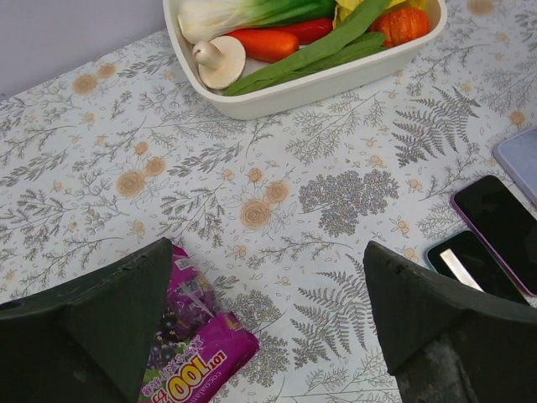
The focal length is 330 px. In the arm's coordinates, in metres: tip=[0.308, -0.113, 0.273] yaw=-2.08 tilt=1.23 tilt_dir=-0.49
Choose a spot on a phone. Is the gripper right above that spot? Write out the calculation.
Phone: pixel (485, 205)
Going straight down, the gripper lands at: (281, 298)
Offset right in the picture ≈ 0.257 m
Offset up in the picture ≈ 0.112 m
Picture right, in the arm's axes = (cos(yaw), sin(yaw)) = (cos(-2.08), sin(-2.08)) = (-0.487, -0.873)
Picture up, in the arm's axes = (-sin(yaw), cos(yaw)) = (0.873, -0.487)
Move = offset right * picture right + offset up * picture up = 0.257 * (-0.487, -0.873) + 0.112 * (0.873, -0.487) = (-0.027, -0.279) m
Goal = tip + move = (0.308, -0.113) + (-0.027, -0.279) = (0.281, -0.392) m
Distance to move = sqrt((-0.027)^2 + (-0.279)^2) = 0.280 m
Lined up (within 0.02 m)? 0.280 >= 0.02, so no
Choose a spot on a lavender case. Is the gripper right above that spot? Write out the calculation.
Lavender case: pixel (515, 153)
Going straight down, the gripper lands at: (281, 298)
Offset right in the picture ≈ 0.313 m
Offset up in the picture ≈ 0.186 m
Picture right, in the arm's axes = (cos(yaw), sin(yaw)) = (cos(-2.08), sin(-2.08)) = (-0.487, -0.873)
Picture up, in the arm's axes = (-sin(yaw), cos(yaw)) = (0.873, -0.487)
Move = offset right * picture right + offset up * picture up = 0.313 * (-0.487, -0.873) + 0.186 * (0.873, -0.487) = (0.010, -0.364) m
Goal = tip + move = (0.308, -0.113) + (0.010, -0.364) = (0.318, -0.477) m
Distance to move = sqrt(0.010^2 + (-0.364)^2) = 0.364 m
Lined up (within 0.02 m)? 0.364 >= 0.02, so no
